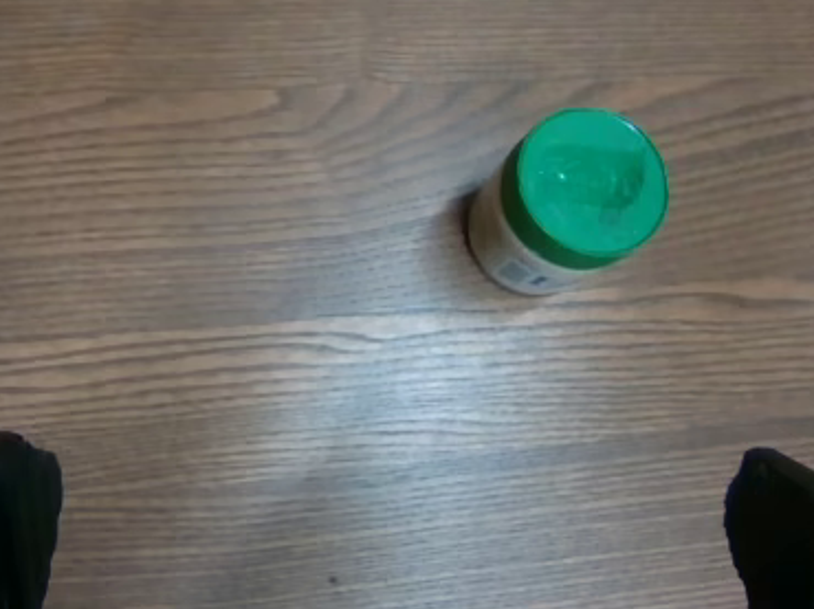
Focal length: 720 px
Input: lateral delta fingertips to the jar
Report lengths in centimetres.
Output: 7.3 centimeters right.
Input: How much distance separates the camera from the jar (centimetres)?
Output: 28.6 centimeters.
